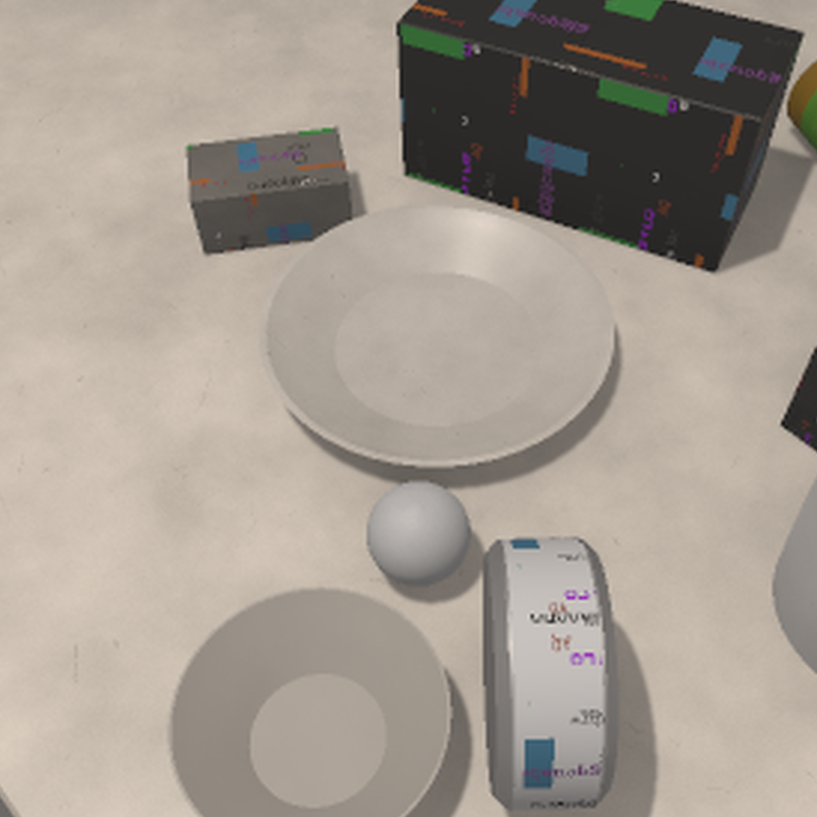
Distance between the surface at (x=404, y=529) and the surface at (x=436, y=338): 12.9 cm
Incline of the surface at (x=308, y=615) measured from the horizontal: 49°
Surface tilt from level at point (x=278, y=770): 1°
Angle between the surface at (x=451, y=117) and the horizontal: 90°
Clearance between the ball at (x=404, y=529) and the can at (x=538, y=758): 1.8 cm
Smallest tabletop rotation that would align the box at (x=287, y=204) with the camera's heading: 83°
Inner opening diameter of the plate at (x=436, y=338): 15.2 cm
